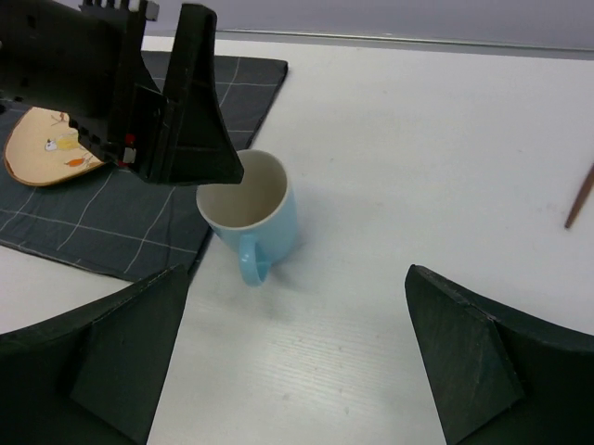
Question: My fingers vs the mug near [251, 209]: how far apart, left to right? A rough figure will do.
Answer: left by 4 cm

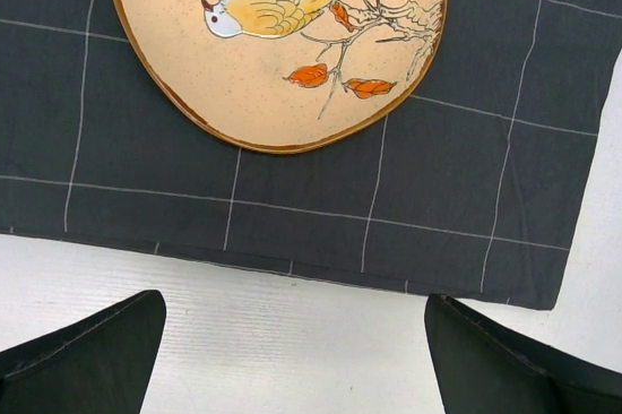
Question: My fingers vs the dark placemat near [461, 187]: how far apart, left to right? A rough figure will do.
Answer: right by 11 cm

